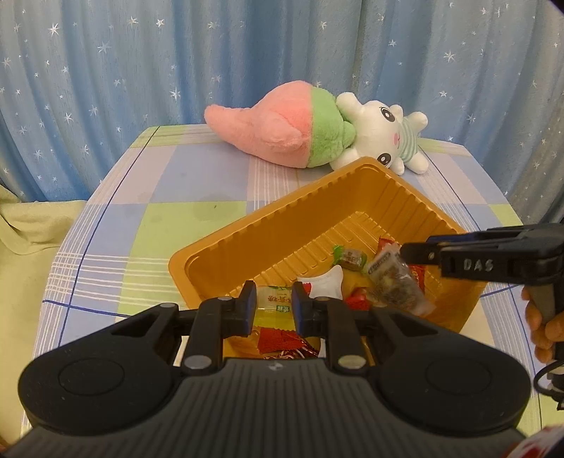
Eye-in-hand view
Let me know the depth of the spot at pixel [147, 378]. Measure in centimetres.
~5.0 centimetres
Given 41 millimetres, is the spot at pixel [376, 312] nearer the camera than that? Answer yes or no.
no
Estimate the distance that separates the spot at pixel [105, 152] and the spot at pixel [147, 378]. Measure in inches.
~31.3 inches
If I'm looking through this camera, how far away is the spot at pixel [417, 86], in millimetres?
~517 millimetres
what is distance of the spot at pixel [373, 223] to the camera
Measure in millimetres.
~331 millimetres
